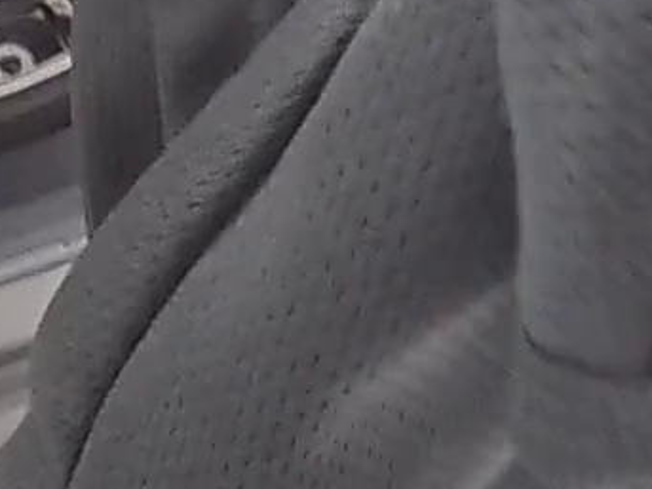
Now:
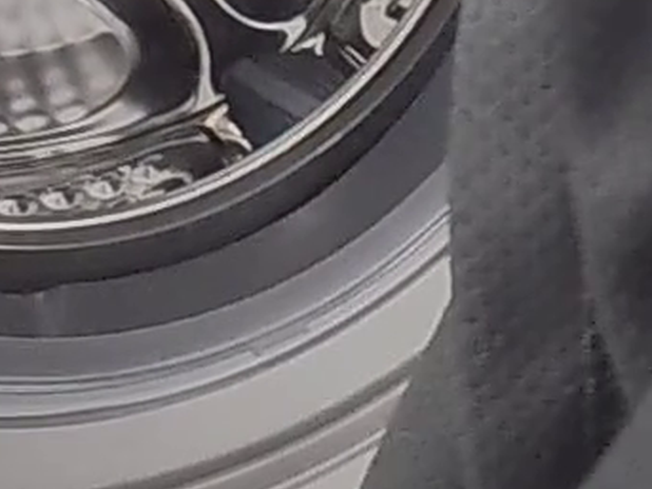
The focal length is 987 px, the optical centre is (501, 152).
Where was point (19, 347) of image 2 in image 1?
out of view
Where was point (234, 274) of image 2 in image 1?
[61, 161]
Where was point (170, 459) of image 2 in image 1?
out of view
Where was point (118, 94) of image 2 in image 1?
out of view
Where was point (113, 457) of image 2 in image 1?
out of view
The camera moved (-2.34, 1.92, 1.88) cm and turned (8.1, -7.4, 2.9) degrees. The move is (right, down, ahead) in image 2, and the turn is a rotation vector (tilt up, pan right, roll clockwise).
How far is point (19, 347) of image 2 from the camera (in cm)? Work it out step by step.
In image 1: out of view, so can't triangulate
Depth: about 28.0 cm
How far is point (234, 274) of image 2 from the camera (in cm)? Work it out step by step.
In image 1: (61, 161)
Lens distortion: too large to triangulate
Depth: about 32.9 cm
